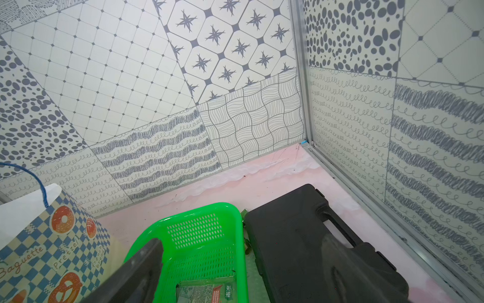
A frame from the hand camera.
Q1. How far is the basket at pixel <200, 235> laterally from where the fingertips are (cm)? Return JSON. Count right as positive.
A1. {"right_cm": -10.2}

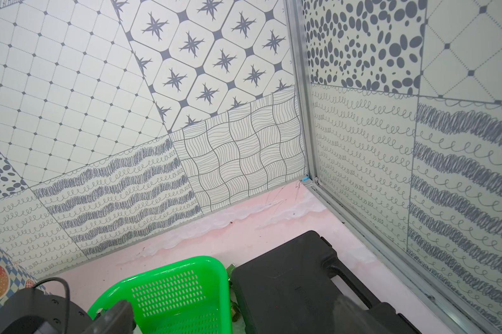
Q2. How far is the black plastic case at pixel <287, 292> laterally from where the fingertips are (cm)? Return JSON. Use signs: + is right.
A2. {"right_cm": 8.8}

